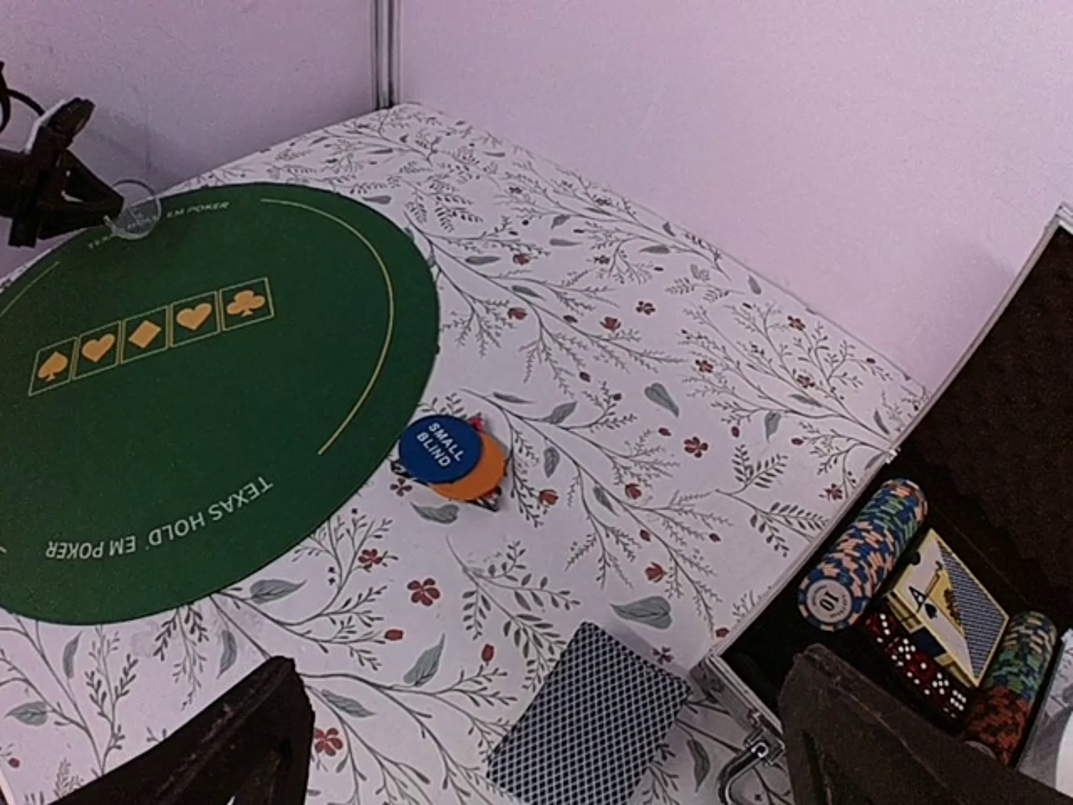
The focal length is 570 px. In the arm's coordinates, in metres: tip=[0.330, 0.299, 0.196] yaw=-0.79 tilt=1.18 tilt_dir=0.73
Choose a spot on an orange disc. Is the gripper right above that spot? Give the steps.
Orange disc: at (490, 470)
Where the gripper would land: (508, 769)
Gap right in the image ≈ -0.011 m
Gap up in the image ≈ 0.168 m
Image right, in the arm's axes = (cos(yaw), sin(yaw)) = (cos(-0.79), sin(-0.79)) = (0.704, -0.710)
Image up, in the arm's axes = (-sin(yaw), cos(yaw)) = (0.710, 0.704)
Move = gap right · image right + gap up · image up = -0.011 · (0.704, -0.710) + 0.168 · (0.710, 0.704) = (0.112, 0.126) m
Target = tip + move = (0.330, 0.299) + (0.112, 0.126) = (0.442, 0.425) m
Length of the move = √(0.112² + 0.126²) = 0.169 m
Lined up (within 0.02 m)? 0.169 ≥ 0.02, so no
